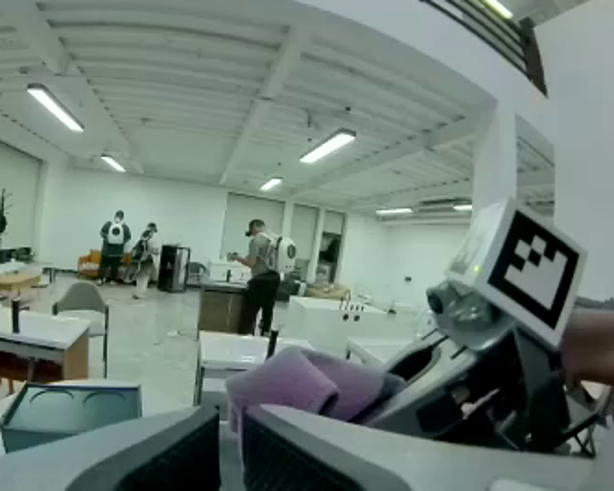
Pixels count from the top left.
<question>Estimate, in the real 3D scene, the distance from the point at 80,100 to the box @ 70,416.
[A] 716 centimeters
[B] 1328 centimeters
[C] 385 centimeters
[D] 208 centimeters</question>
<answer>C</answer>
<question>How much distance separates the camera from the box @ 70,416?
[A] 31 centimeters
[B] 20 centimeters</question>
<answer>A</answer>
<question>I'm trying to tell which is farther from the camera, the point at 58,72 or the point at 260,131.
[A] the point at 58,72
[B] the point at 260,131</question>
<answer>B</answer>
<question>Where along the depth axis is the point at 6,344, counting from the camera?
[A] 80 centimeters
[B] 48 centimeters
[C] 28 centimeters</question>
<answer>A</answer>
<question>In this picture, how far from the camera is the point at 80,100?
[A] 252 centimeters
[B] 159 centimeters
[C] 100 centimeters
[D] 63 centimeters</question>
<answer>A</answer>
